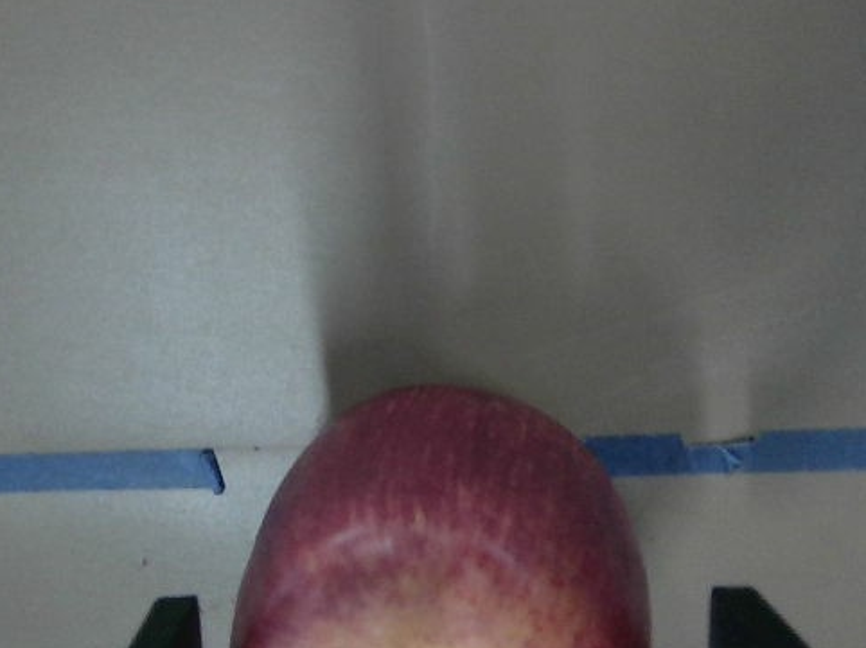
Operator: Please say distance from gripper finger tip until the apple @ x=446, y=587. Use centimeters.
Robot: Close to 4.1 cm.
